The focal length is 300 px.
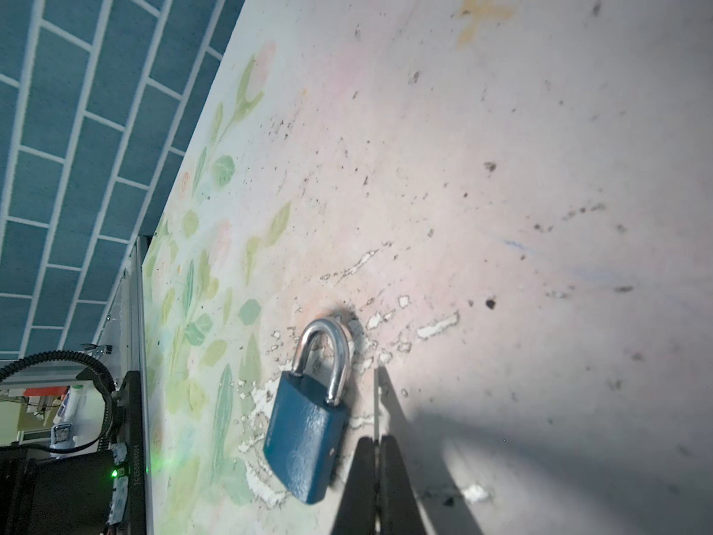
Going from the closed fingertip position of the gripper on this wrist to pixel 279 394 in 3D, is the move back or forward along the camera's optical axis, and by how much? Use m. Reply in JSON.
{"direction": "forward", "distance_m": 0.039}

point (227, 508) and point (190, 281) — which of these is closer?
point (227, 508)

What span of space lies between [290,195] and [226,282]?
0.283 ft

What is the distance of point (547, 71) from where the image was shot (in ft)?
0.291

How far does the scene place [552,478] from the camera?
0.069 m

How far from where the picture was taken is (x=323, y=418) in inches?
4.39

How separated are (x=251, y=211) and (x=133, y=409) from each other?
243mm

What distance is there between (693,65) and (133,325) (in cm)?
49.9

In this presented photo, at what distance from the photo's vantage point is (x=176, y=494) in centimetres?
22.2

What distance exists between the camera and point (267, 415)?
15.8cm

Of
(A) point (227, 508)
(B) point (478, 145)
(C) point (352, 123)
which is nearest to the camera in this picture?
(B) point (478, 145)

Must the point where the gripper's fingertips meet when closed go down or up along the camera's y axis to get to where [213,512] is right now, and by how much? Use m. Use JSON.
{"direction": "down", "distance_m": 0.084}

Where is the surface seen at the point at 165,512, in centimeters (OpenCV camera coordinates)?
(-14.5, 17.5, 23.1)

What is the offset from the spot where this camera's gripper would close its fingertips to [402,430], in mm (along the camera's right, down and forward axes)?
(11, -2, 8)

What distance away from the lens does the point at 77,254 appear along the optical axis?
17.75 inches

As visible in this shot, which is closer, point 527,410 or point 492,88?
point 527,410

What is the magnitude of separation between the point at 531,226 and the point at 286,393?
0.358ft

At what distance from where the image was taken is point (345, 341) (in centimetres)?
11.8

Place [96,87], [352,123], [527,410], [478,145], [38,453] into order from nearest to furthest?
[527,410]
[478,145]
[352,123]
[38,453]
[96,87]

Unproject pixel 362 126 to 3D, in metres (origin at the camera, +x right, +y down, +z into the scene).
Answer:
(0.004, -0.062, 0.145)

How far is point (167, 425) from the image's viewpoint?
0.258 metres

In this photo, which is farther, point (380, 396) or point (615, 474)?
point (380, 396)

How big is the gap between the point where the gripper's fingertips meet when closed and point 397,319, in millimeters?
42

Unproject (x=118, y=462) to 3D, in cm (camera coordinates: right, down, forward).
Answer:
(-21.1, 16.2, 27.4)

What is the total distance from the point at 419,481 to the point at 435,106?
12.4 centimetres

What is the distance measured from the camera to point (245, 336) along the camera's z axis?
18.9cm

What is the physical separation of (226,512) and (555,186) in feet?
0.716
